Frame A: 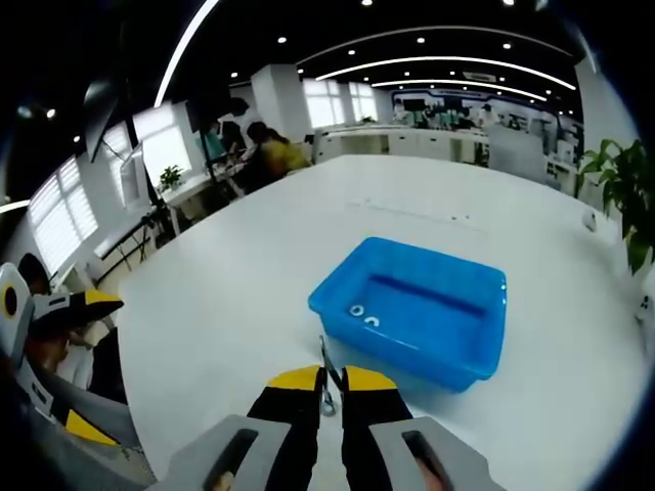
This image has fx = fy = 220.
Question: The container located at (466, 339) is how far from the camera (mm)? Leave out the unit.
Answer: 177

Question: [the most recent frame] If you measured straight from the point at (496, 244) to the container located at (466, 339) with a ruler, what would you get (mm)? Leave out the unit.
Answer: 206

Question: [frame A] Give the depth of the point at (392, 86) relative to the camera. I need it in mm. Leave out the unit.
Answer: 4357

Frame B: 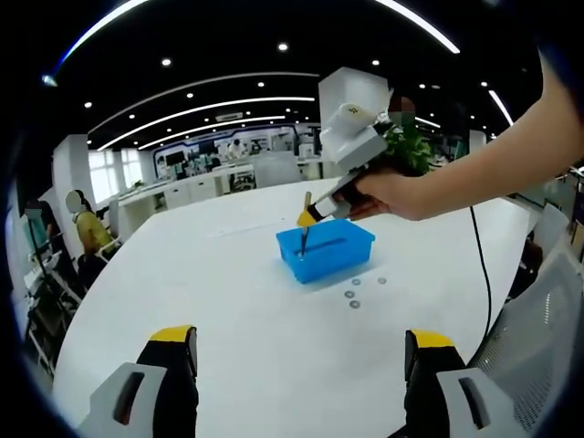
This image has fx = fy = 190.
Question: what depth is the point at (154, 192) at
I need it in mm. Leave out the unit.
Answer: 2208

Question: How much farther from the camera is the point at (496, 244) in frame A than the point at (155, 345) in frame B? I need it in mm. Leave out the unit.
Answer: 222

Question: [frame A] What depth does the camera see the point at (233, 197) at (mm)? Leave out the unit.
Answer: 2173

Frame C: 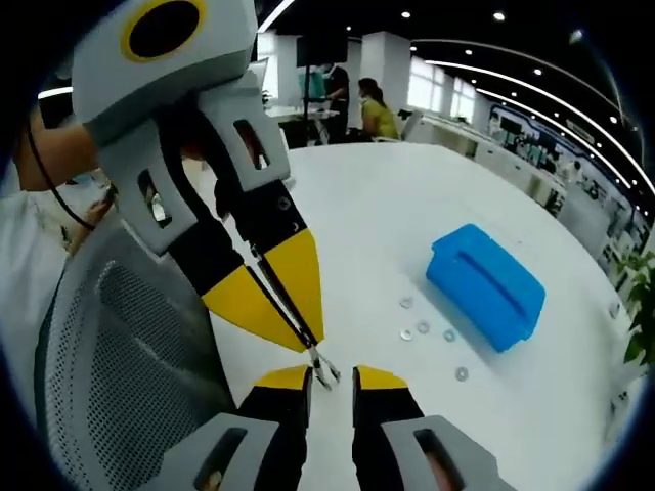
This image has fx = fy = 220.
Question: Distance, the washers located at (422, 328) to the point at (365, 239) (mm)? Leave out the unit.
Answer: 163

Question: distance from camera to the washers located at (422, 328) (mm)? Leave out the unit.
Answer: 220

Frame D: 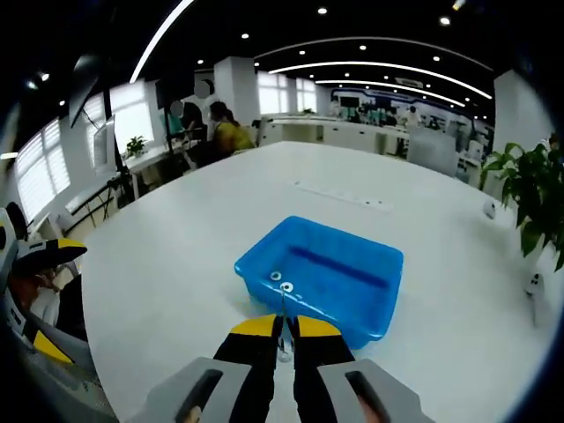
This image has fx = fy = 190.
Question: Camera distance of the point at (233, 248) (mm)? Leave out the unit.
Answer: 298

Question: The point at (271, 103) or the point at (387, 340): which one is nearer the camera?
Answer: point at (387, 340)

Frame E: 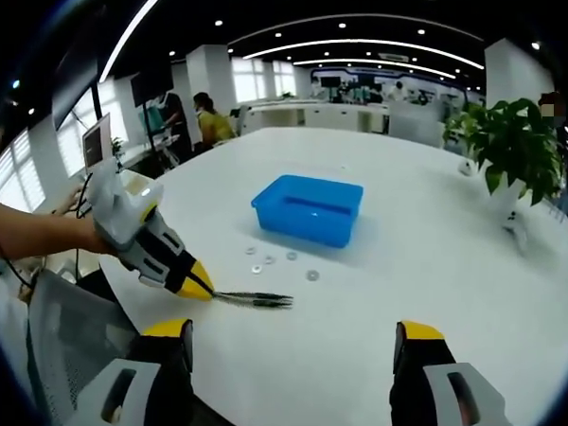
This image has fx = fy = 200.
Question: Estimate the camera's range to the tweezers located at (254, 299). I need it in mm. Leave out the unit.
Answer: 234

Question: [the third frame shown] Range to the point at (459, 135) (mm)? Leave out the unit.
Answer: 2542

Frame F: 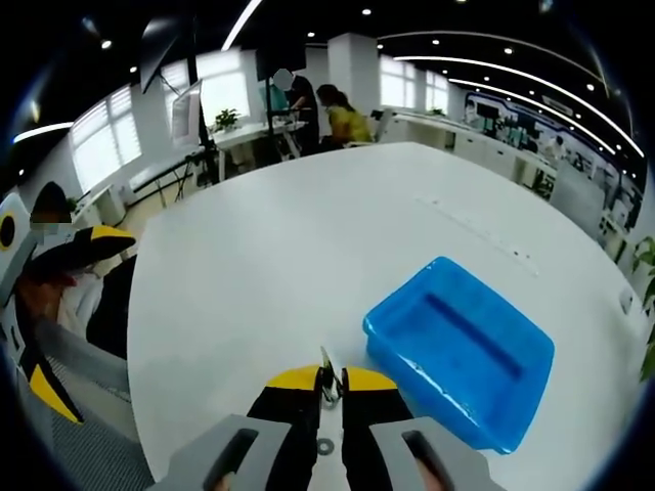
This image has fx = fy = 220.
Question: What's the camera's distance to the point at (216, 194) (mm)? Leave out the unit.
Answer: 502

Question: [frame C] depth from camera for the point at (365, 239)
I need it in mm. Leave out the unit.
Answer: 329

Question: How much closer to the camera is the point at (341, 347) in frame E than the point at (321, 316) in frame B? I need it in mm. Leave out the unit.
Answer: 92

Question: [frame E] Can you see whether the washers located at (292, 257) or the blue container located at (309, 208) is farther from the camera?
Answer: blue container

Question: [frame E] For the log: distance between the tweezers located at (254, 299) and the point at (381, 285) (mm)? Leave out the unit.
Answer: 167

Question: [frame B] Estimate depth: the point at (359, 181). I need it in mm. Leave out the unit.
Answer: 216

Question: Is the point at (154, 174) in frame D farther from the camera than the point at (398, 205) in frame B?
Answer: Yes

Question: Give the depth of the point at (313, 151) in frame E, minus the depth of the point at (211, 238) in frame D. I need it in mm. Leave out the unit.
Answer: 370

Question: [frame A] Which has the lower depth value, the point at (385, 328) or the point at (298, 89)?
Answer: point at (385, 328)

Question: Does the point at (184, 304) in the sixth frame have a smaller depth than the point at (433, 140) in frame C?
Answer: Yes

